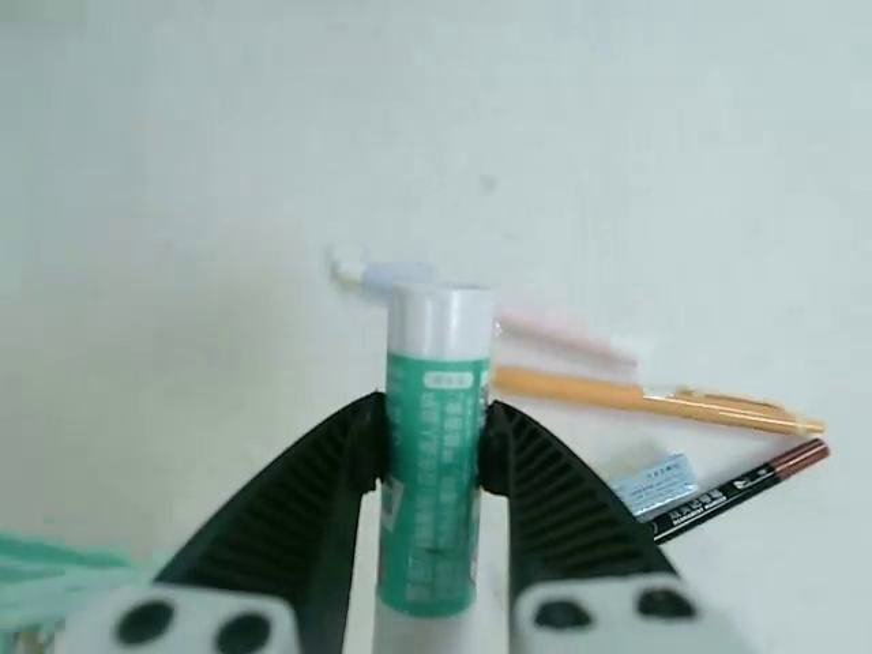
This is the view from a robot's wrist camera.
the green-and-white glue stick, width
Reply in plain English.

Best guess: 1.8 cm.

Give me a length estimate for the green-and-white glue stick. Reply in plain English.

Approximately 7.1 cm.

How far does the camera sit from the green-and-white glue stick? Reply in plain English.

It's roughly 12.8 cm from the lens.

